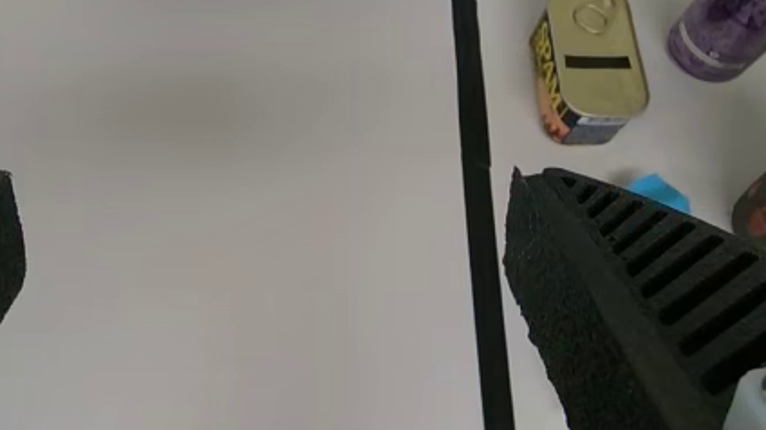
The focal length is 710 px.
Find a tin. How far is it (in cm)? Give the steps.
Position in the image: (586, 51)
Opposite edges: (535, 71), (639, 56)
Apparent size = sqrt((639 - 535)^2 + (71 - 56)^2) = 105 px
Physical size ≈ 6.5 cm
Depth = focal length * physical size / apparent size = 710 * 6.5 / 105 = 44.0 cm
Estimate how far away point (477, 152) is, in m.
0.478
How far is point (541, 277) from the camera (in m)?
0.101
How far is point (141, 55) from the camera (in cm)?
50.7
